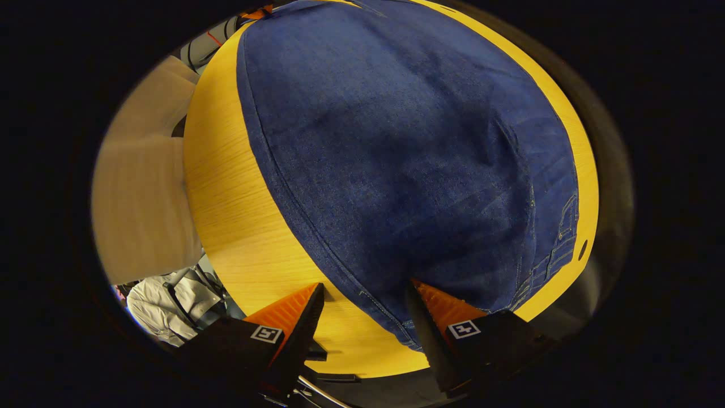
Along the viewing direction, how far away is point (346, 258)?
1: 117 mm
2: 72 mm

1

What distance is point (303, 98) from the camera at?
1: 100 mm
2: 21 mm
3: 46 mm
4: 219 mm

1

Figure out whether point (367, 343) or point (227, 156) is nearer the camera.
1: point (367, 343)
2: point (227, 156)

2

